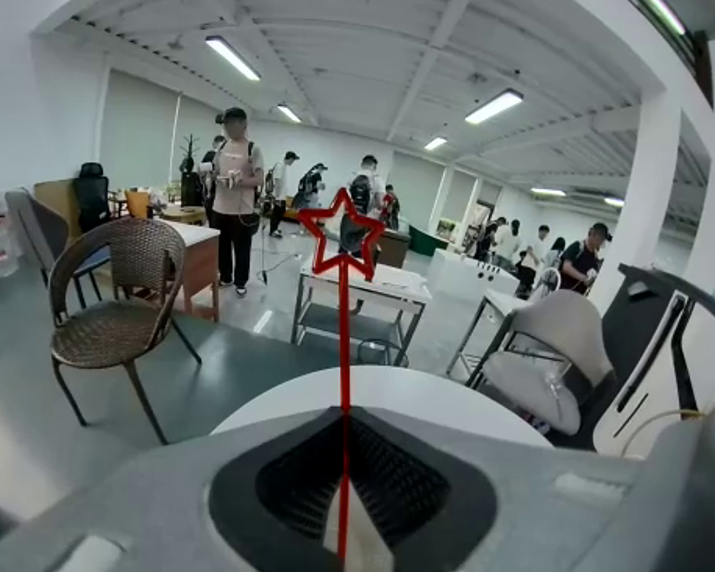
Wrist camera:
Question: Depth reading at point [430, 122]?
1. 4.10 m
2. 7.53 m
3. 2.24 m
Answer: 1

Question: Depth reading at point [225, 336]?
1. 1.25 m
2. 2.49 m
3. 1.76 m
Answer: 1

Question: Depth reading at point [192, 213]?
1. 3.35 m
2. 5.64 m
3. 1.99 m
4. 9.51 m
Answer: 1

